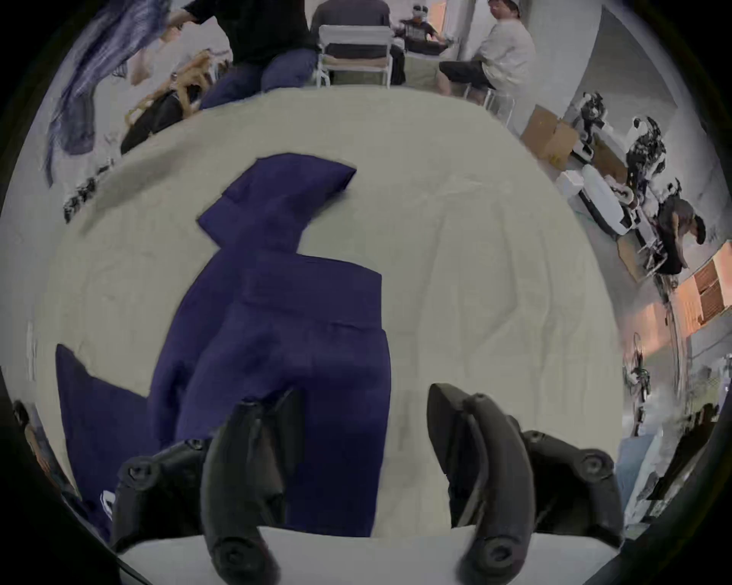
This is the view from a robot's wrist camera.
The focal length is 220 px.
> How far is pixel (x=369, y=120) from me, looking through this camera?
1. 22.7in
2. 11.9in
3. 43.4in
2
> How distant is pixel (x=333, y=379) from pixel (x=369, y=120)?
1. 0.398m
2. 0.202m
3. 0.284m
1
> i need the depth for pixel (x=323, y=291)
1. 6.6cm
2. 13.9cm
2
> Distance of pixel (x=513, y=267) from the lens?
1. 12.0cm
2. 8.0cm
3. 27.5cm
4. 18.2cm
4
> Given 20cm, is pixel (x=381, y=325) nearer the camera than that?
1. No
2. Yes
2
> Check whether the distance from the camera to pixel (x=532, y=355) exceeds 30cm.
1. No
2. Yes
1
